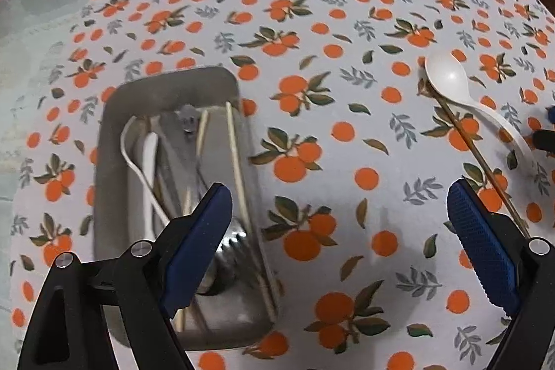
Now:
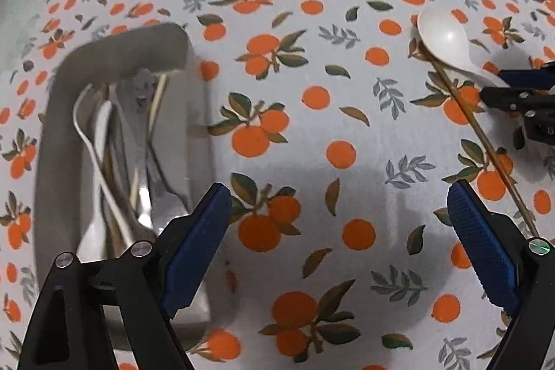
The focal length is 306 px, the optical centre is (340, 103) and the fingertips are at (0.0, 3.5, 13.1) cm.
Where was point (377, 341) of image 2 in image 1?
[403, 331]
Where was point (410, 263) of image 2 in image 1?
[426, 265]
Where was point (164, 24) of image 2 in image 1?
[208, 67]
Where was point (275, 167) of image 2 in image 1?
[312, 190]
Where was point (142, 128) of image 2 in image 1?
[191, 158]
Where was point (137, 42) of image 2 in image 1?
[182, 82]
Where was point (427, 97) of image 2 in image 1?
[434, 128]
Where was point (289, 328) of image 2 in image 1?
[330, 323]
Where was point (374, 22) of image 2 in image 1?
[387, 64]
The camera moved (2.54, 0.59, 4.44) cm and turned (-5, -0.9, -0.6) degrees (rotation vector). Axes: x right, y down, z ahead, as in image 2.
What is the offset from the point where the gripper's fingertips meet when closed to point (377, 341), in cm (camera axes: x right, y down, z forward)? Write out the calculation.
Same point in image 1: (403, 331)
Lens distortion: noticeable, but triangulation still works here
With the camera's turn undone = (403, 331) rotated by (5, 0.9, 0.6) degrees = (402, 293)
Shift in y = 293 - 341 = -48 px
Pixels from centre = 293 - 103 = 190 px
Depth = (focal length * move down - pixels from centre * move ahead) / shift = (306 * 0.59 - 190 * 4.44) / (-48) = (180.54 - 843.6) / (-48) = -663.06 / (-48) = 13.8 cm
Right of the camera ~ 2.1 cm
Down from the camera ~ 14.0 cm
From the fingertips = (right, down, depth) - fingertips = (2.1, 14.0, 13.8) - (0.0, 3.5, 13.1) = (2.1, 10.5, 0.7) cm
Would the fingertips close on that exact spot? no
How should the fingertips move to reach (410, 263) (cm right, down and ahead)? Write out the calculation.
Same point in image 1: (426, 265)
Lens distortion: too large to triangulate
Depth by eye ~ 17.6 cm
Right of the camera ~ 4.6 cm
Down from the camera ~ 10.5 cm
From the fingertips = (right, down, depth) - fingertips = (4.6, 10.5, 17.6) - (0.0, 3.5, 13.1) = (4.6, 7.0, 4.5) cm
Would the fingertips close on that exact spot? no
